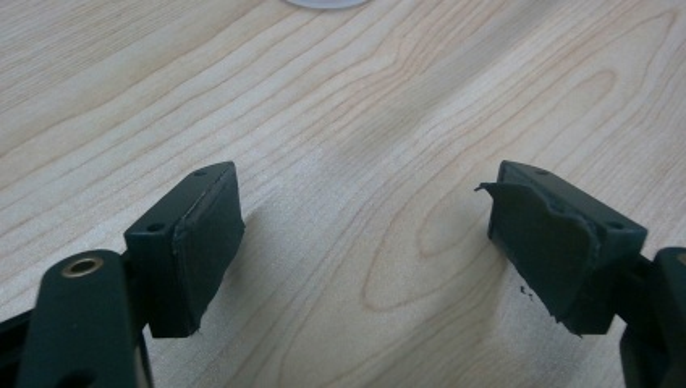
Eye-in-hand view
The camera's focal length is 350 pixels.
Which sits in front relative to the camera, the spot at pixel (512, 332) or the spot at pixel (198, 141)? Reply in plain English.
Comparing the spot at pixel (512, 332) and the spot at pixel (198, 141), the smaller distance from the camera belongs to the spot at pixel (512, 332).

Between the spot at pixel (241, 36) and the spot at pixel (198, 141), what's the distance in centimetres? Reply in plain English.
Between the spot at pixel (241, 36) and the spot at pixel (198, 141), the distance is 4.9 centimetres.

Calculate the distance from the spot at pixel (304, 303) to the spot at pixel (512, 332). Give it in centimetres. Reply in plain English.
Measured in 3D, the distance from the spot at pixel (304, 303) to the spot at pixel (512, 332) is 5.7 centimetres.

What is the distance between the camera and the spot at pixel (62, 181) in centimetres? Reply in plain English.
The picture puts the spot at pixel (62, 181) at a depth of 11.2 centimetres.

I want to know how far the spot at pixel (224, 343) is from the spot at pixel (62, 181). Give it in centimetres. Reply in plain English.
The segment joining the spot at pixel (224, 343) and the spot at pixel (62, 181) has a length of 7.6 centimetres.

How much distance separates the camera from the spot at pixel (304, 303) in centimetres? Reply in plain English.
From the lens, the spot at pixel (304, 303) is about 9.7 centimetres away.

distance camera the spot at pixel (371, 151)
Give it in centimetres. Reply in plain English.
The z-distance from the camera to the spot at pixel (371, 151) is 11.7 centimetres.

